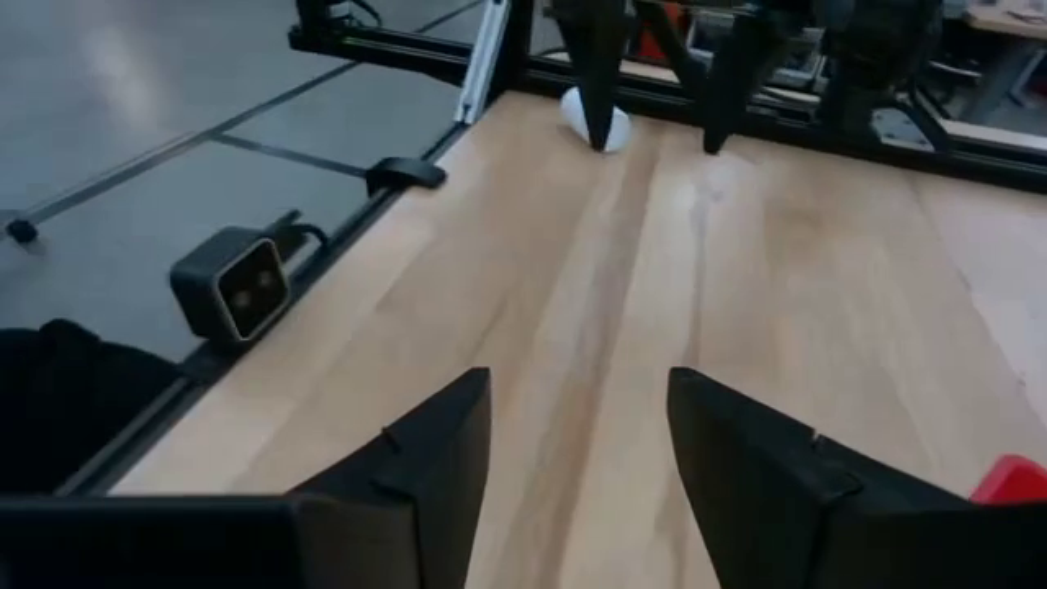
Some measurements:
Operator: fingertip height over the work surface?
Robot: About 13.1cm
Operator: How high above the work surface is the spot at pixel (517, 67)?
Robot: About 2.7cm
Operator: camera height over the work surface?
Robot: About 21.5cm
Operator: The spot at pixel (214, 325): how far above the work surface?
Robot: About 2.3cm
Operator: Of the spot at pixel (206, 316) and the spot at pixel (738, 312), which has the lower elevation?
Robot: The spot at pixel (738, 312)
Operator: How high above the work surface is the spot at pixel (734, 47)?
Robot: About 13.9cm
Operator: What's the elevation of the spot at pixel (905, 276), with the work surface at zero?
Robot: About 0.0cm
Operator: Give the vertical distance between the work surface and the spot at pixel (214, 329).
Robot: About 2.0cm
